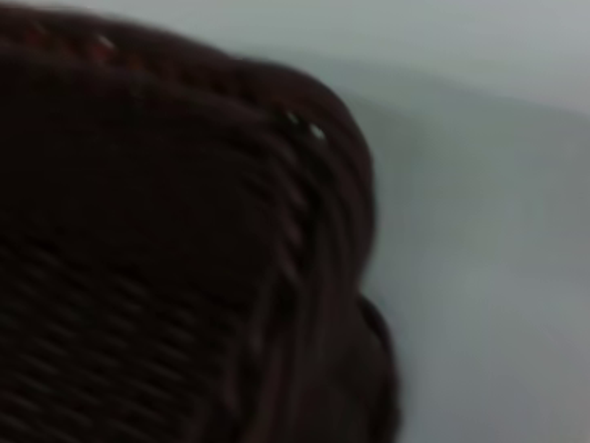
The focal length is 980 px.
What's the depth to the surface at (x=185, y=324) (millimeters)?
331 mm

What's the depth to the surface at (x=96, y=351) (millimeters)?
342 mm

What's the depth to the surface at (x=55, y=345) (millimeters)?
350 mm

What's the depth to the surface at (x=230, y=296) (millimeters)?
328 mm

